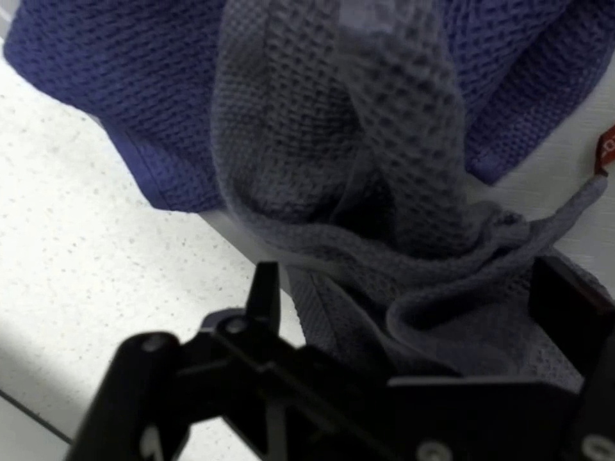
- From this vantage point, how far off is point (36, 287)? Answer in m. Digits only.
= 0.321
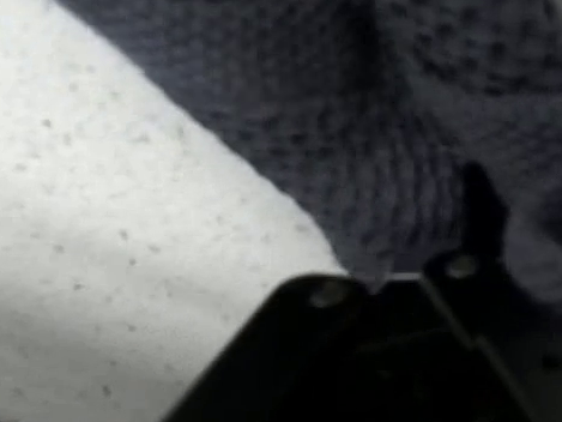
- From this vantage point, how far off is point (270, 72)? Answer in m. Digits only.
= 0.157
